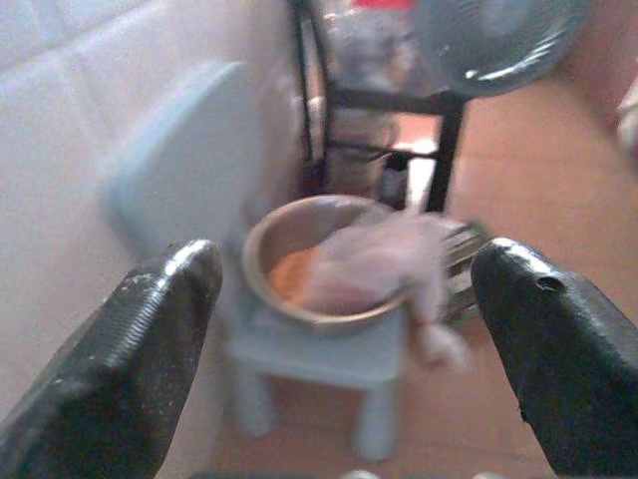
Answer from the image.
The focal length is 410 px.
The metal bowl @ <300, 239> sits 30.5 in from the camera.
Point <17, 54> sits 11.9 in from the camera.
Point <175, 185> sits 18.2 in from the camera.
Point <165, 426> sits 2.9 in from the camera.
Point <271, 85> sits 34.5 in from the camera.
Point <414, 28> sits 23.4 in from the camera.
